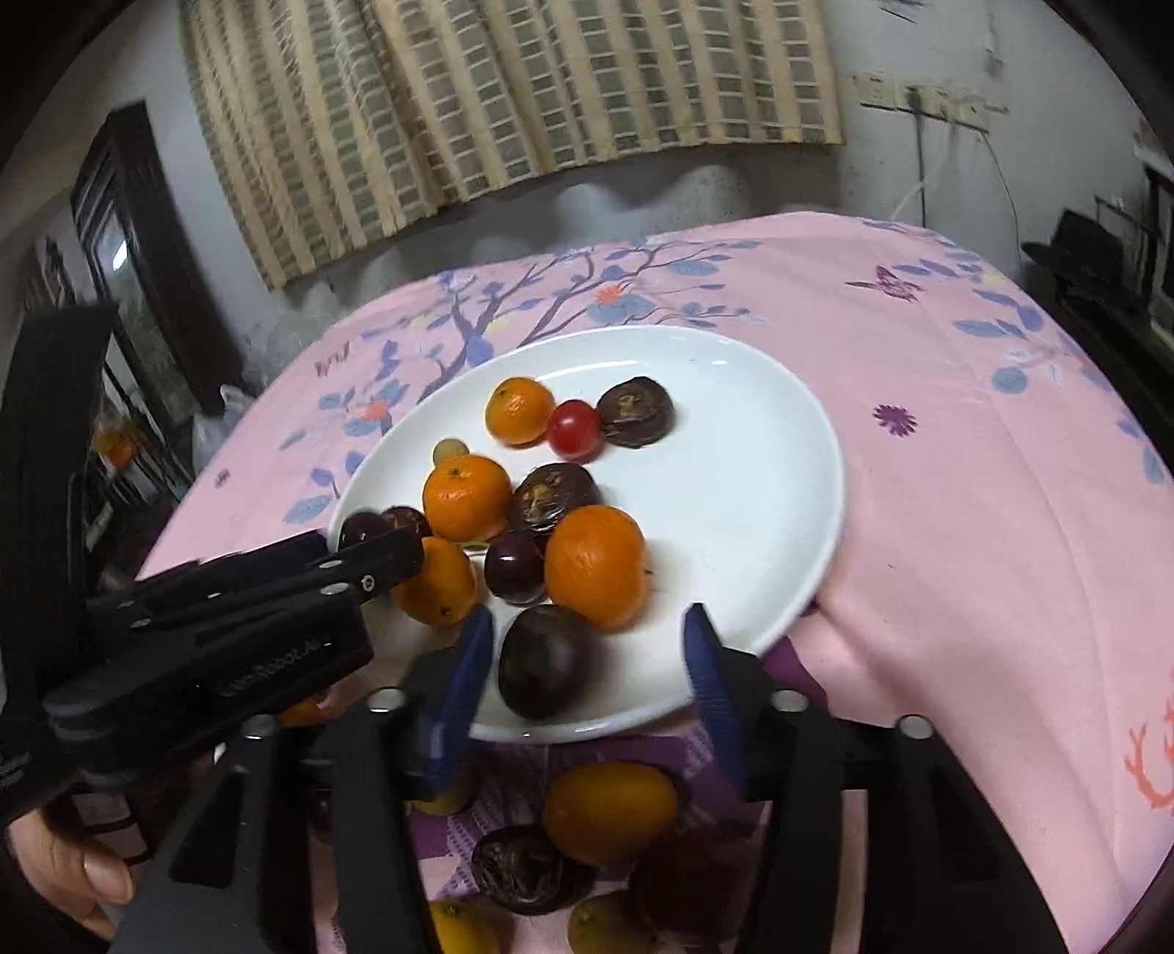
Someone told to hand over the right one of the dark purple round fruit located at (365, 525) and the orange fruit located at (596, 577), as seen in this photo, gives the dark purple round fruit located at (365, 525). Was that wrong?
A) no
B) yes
B

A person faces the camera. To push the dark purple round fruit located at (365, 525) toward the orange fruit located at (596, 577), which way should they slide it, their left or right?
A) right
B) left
B

